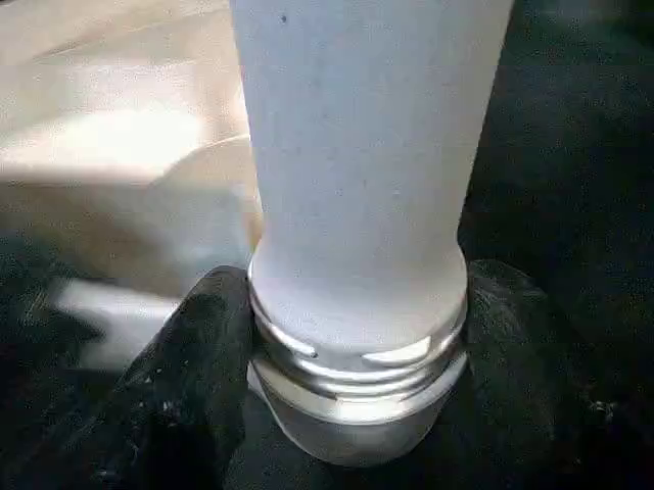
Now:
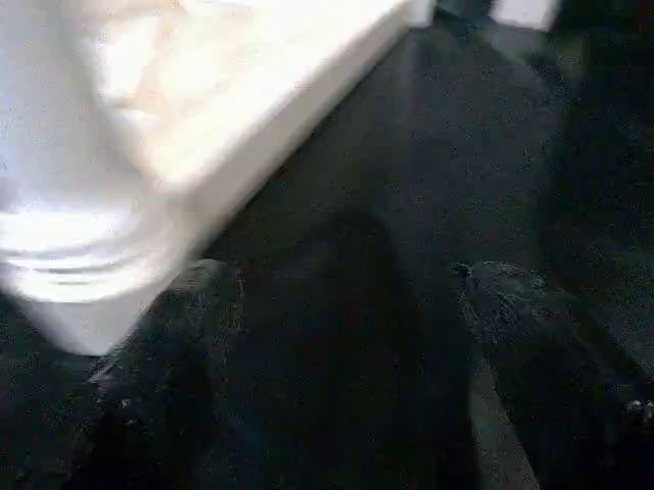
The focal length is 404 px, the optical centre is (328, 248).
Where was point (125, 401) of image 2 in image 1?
on the gripper
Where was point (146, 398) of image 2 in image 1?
on the gripper
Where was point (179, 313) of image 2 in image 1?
on the gripper
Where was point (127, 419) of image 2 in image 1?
on the gripper
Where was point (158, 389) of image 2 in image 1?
on the gripper
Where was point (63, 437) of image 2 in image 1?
on the gripper
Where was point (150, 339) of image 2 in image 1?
on the gripper
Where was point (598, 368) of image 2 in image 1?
on the gripper
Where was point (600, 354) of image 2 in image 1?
on the gripper
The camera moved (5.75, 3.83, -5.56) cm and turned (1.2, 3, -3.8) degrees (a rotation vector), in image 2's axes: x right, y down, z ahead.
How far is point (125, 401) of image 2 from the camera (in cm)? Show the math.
Same point in image 1: it moves with the camera, so can't triangulate
Depth ≈ 5.7 cm
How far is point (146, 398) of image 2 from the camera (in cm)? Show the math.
Same point in image 1: it moves with the camera, so can't triangulate
Depth ≈ 6.0 cm
